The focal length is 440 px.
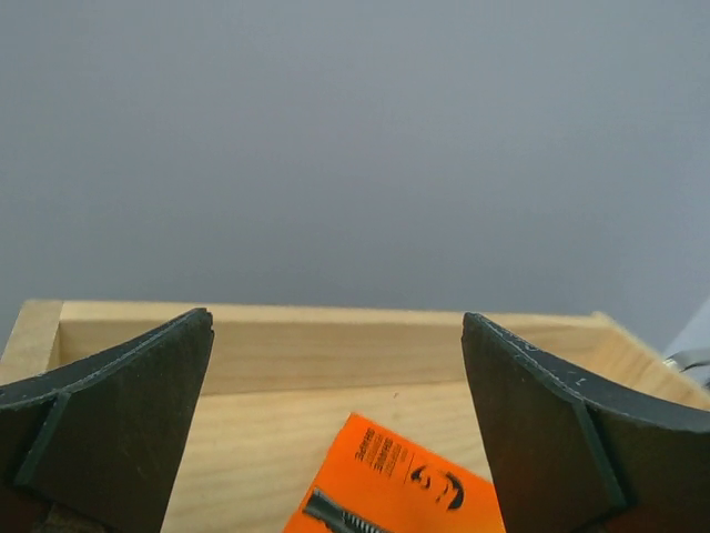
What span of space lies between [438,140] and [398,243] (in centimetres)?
9.9

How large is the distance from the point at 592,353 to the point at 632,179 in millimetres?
244

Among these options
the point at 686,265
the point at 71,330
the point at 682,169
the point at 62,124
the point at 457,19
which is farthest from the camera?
the point at 686,265

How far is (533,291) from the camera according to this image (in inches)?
20.92

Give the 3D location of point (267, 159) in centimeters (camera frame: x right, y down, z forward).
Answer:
(-6.1, -7.9, 31.2)

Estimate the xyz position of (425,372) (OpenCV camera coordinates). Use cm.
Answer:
(4.8, 6.9, 29.2)

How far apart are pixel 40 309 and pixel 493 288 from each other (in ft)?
1.406

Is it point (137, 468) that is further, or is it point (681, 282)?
point (681, 282)

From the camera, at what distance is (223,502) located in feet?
0.619

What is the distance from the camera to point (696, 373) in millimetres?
502

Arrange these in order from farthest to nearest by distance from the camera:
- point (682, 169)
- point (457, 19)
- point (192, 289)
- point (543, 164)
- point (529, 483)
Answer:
point (682, 169)
point (543, 164)
point (192, 289)
point (457, 19)
point (529, 483)

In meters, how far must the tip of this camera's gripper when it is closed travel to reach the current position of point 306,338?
0.093

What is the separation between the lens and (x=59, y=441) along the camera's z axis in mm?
72

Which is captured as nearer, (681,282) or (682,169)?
(682,169)

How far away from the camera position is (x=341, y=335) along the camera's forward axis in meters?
0.247

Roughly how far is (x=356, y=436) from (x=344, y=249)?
19.6 cm

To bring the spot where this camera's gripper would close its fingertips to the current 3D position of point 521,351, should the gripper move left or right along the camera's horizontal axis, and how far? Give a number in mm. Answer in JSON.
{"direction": "right", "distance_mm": 47}

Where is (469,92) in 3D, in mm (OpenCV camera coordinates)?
(92, -140, 343)

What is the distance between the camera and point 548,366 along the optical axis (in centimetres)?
9.5

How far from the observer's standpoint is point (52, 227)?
0.280 meters

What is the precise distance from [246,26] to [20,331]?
20.5 cm

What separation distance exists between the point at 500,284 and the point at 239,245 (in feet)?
1.003

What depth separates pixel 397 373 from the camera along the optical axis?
281 millimetres

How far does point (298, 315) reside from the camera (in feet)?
0.771

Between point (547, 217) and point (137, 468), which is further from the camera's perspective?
point (547, 217)

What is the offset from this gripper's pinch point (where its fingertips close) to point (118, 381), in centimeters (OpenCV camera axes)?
(-4.3, 0.6, -5.9)

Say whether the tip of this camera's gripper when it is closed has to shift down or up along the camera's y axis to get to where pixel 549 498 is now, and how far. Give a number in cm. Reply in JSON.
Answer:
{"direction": "down", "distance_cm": 2.6}
